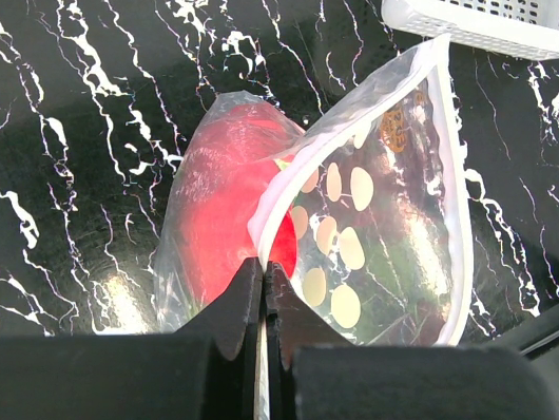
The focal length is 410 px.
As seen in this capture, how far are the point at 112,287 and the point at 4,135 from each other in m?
0.161

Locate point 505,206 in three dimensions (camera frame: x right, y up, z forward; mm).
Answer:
(245, 4, 448)

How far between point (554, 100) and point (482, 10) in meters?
0.130

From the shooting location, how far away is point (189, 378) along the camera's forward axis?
0.110 ft

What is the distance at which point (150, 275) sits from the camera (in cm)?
37.1

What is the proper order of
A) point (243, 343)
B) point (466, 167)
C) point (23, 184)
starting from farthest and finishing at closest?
point (466, 167)
point (23, 184)
point (243, 343)

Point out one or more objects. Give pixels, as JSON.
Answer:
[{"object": "dotted pouch", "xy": [374, 234]}, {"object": "red fruit", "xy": [227, 203]}]

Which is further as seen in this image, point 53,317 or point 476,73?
point 476,73

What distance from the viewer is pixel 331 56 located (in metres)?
0.411

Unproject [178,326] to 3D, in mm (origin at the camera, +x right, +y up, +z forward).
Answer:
(-91, -105, 368)

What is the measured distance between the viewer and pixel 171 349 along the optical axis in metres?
0.034

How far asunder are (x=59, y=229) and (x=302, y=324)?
33.2 centimetres

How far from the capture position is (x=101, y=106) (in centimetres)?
36.6

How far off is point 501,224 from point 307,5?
306mm

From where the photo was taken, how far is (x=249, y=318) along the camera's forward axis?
0.093m

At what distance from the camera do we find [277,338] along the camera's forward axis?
0.081m

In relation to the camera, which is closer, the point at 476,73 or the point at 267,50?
the point at 267,50

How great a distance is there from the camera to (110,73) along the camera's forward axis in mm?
368
